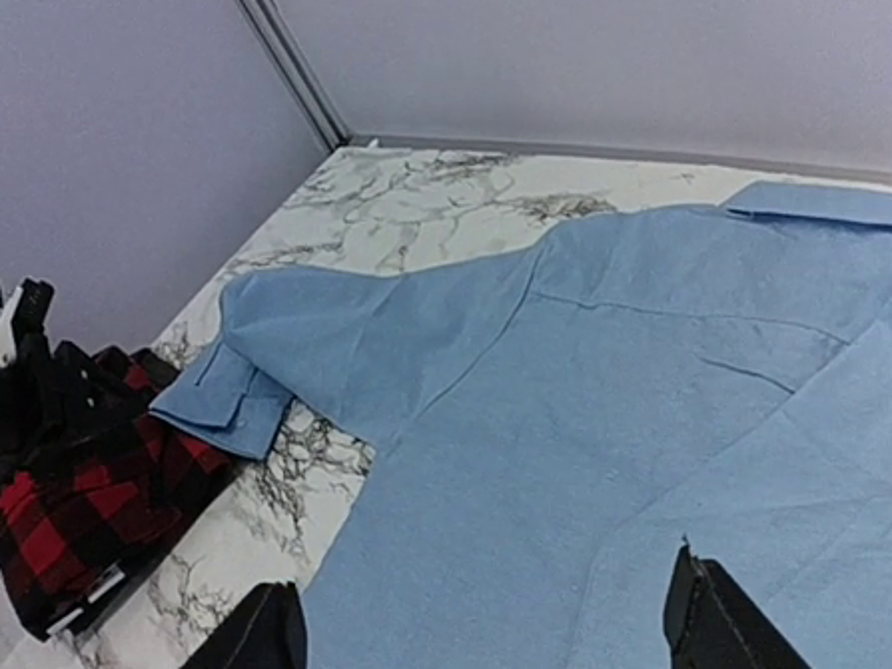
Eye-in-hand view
**closer to the fingers: the blue cloth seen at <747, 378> or the sleeve seen at <366, 348>**
The blue cloth

